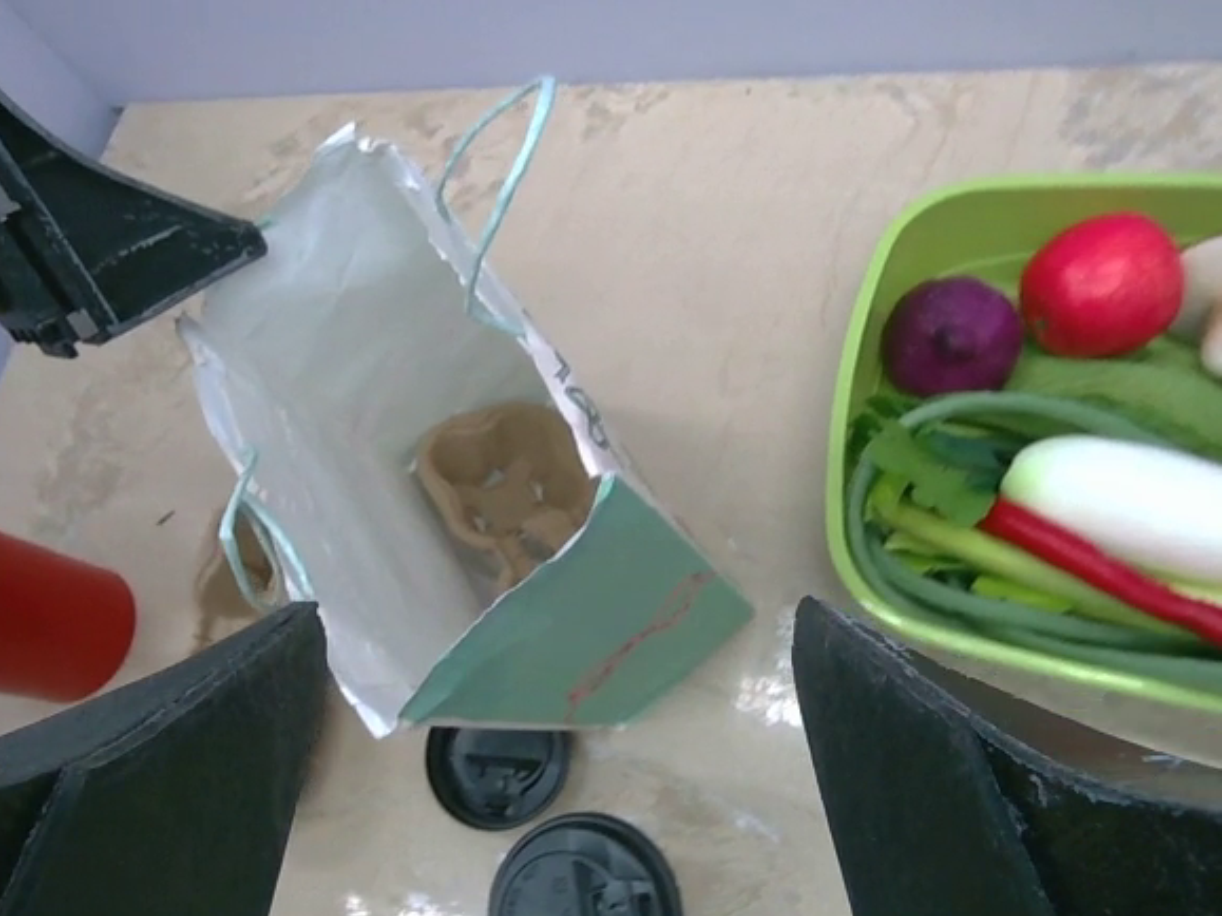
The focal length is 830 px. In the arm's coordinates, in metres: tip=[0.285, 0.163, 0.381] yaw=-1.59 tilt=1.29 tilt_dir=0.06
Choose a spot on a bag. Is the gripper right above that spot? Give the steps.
Bag: at (374, 328)
Going straight down, the gripper lands at: (738, 793)
Error right in the picture ≈ -0.147 m
Error up in the picture ≈ 0.212 m
Picture right, in the arm's axes = (cos(yaw), sin(yaw)) = (cos(-1.59), sin(-1.59)) = (-0.019, -1.000)
Picture up, in the arm's axes = (-sin(yaw), cos(yaw)) = (1.000, -0.019)
Move = error right × picture right + error up × picture up = -0.147 × (-0.019, -1.000) + 0.212 × (1.000, -0.019) = (0.215, 0.143) m
New position = tip + move = (0.285, 0.163) + (0.215, 0.143) = (0.500, 0.306) m
Length of the move = √(0.215² + 0.143²) = 0.258 m
Lined up (within 0.02 m)? 0.258 ≥ 0.02, so no
